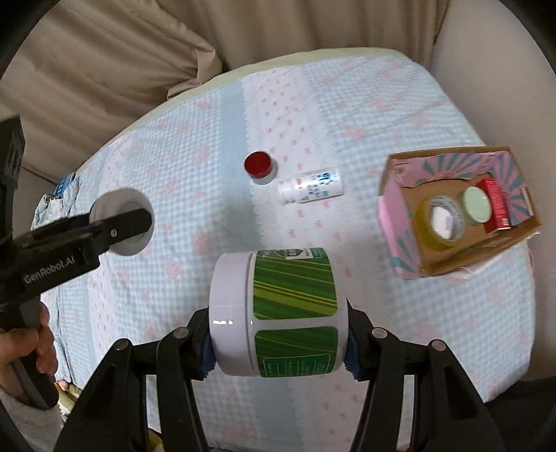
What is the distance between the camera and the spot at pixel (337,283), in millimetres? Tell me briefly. The depth of the spot at pixel (337,283) is 84 mm.
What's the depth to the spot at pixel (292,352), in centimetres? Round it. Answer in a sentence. Seen from the camera, the spot at pixel (292,352) lies at a depth of 7 cm.
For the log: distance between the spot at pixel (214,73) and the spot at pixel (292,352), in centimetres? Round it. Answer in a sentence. A straight line from the spot at pixel (214,73) to the spot at pixel (292,352) would be 81 cm long.
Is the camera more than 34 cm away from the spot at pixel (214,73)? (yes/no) yes
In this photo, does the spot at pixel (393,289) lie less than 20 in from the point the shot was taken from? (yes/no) yes
